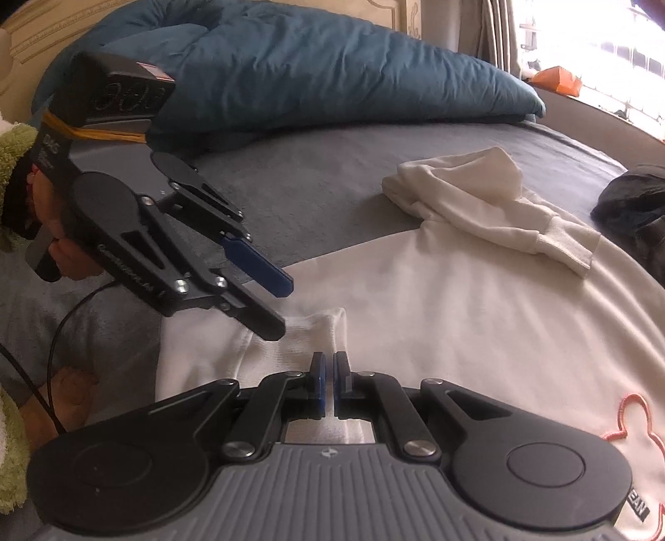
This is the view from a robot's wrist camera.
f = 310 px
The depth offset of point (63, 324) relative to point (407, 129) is -33.2 cm.
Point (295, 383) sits 10.1 cm from the camera.
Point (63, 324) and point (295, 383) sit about 29.4 cm from each other.
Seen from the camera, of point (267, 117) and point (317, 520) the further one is point (267, 117).
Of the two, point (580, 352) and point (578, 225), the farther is point (578, 225).
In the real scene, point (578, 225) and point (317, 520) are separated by 34.0 cm, point to point.
